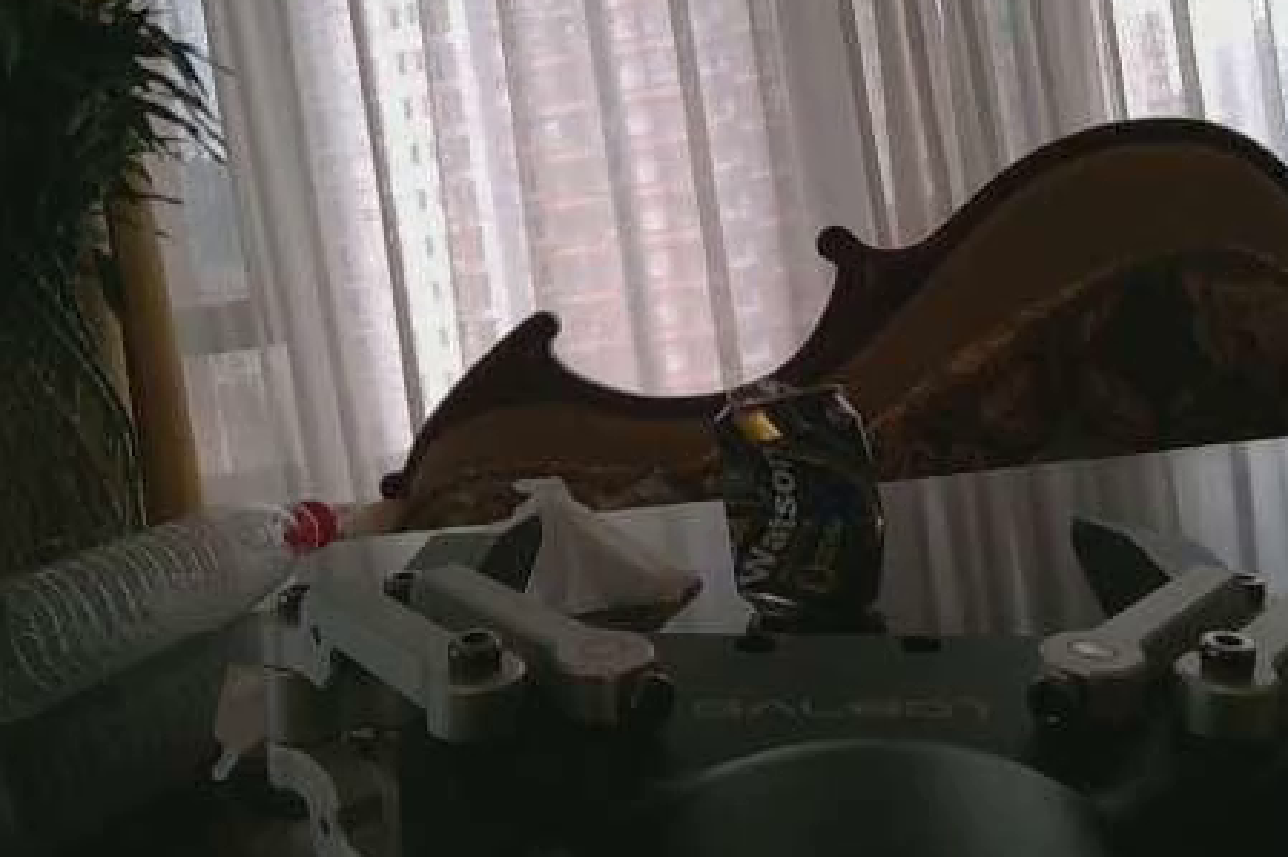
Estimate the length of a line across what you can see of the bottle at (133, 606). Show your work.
Physical size ~ 5.6 cm
Endpoints: (104, 544), (154, 650)
Size in pixels = sqrt((154 - 104)**2 + (650 - 544)**2) = 117 px
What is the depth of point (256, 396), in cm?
272.4
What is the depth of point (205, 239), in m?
2.722
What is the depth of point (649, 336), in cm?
258.4
